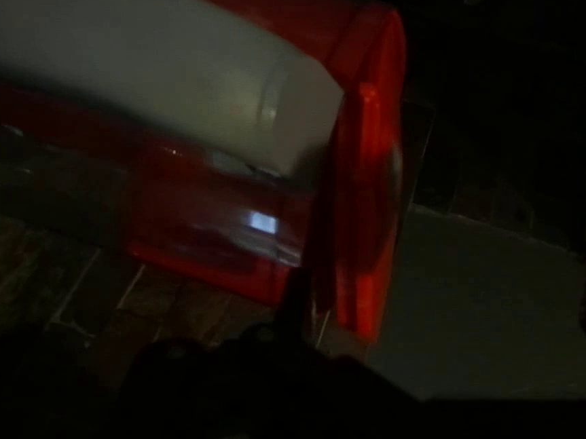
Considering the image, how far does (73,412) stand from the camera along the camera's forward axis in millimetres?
447

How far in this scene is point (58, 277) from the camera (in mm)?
484

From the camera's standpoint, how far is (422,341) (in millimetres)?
490

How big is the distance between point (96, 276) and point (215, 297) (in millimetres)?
119

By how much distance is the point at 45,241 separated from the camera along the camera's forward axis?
0.456 metres

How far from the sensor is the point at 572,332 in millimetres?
494

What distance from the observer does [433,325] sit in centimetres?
49.9

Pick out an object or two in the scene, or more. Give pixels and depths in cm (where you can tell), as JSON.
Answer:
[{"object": "lid", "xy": [359, 215], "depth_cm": 16.5}, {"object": "jug", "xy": [206, 222]}]

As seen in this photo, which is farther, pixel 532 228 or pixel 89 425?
pixel 532 228

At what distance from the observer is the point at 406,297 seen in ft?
1.687

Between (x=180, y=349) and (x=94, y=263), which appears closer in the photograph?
(x=180, y=349)

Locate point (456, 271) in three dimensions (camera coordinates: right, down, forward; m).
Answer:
(0.181, 0.057, 0.532)

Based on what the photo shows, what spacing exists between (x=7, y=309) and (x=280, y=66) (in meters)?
0.397

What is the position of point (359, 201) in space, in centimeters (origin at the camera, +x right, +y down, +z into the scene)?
(2.2, -0.6, 16.3)

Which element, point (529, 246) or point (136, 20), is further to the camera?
point (529, 246)

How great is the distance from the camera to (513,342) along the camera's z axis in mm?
488
